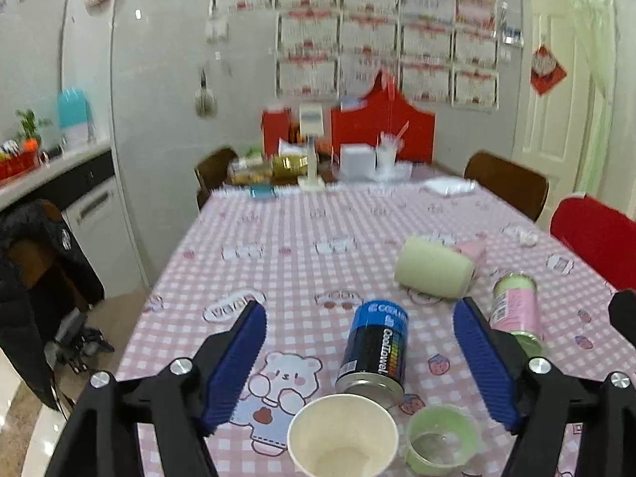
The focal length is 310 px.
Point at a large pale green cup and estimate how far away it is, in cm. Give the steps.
Pixel: (433, 274)
Edges: (398, 257), (471, 281)
Size in pixels = √((471 − 398)² + (281 − 257)²) = 77 px
Actual size ≈ 10.8 cm
Depth = focal length × actual size ÷ size in pixels = 310 × 10.8 ÷ 77 = 43.5 cm
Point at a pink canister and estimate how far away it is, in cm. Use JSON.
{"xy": [513, 314], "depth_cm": 31.0}
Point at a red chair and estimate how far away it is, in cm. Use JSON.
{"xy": [615, 254], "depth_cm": 59.0}
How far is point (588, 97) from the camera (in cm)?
165.1
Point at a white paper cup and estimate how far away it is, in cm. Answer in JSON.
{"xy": [343, 444], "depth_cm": 23.1}
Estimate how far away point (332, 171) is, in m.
1.021
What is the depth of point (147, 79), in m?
1.031
